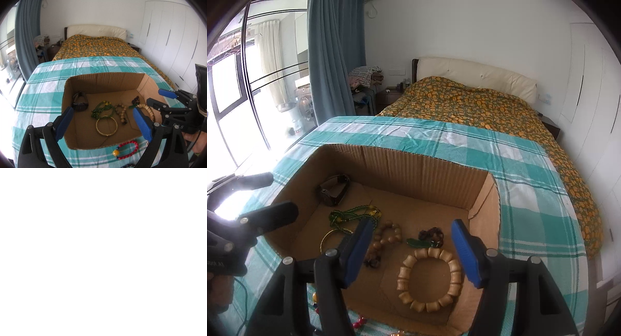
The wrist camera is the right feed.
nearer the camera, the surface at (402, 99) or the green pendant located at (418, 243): green pendant located at (418, 243)
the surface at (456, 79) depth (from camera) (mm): 1680
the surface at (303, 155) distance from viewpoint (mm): 410
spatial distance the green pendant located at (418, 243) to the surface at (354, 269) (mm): 156
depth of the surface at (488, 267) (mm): 64
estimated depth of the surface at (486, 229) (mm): 169
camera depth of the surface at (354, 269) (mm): 72
